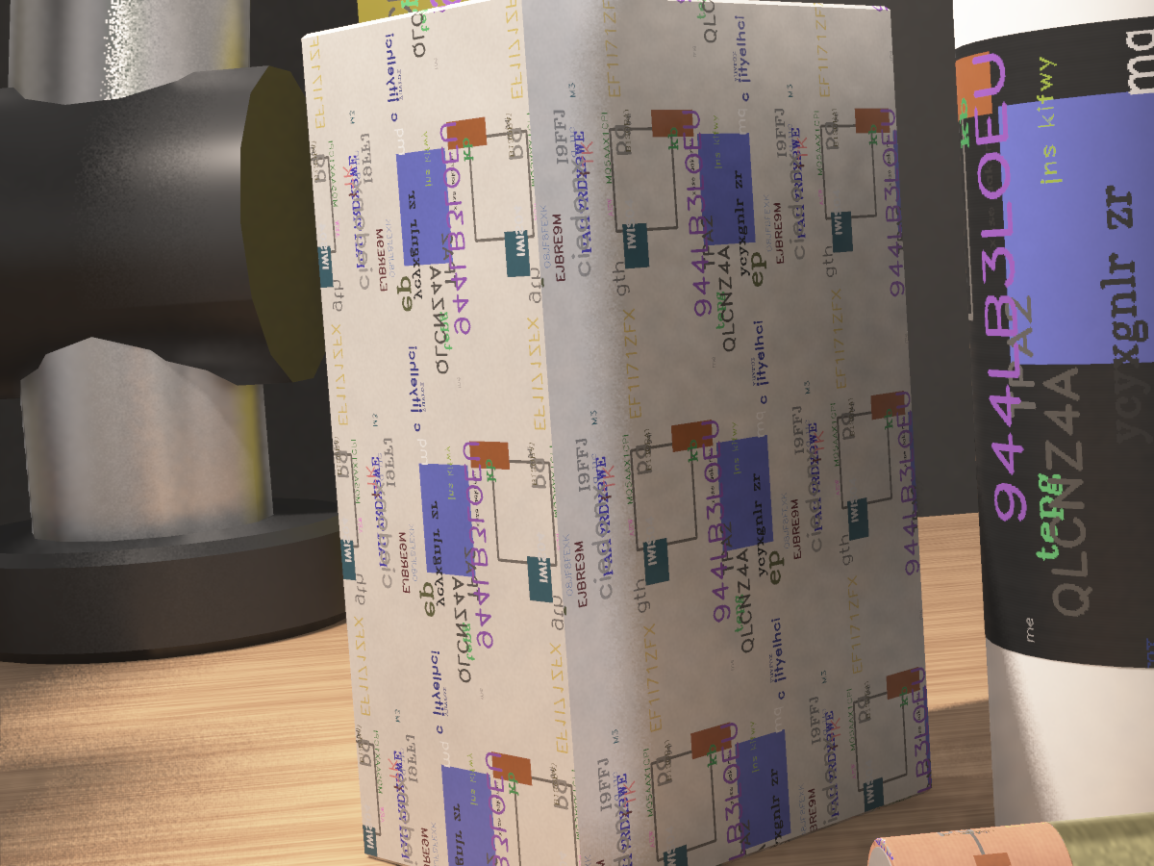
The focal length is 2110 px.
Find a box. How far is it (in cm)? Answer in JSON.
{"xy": [619, 426], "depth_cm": 37.9}
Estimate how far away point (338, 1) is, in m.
1.10
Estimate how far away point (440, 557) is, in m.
0.39
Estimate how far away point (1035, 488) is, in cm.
37.3
